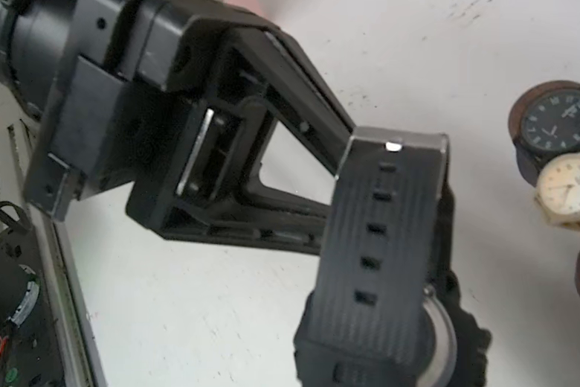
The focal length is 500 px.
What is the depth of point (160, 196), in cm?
15.4
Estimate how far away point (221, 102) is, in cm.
14.8
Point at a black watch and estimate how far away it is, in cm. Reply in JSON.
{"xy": [567, 116], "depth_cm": 27.2}
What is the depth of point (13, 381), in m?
0.38
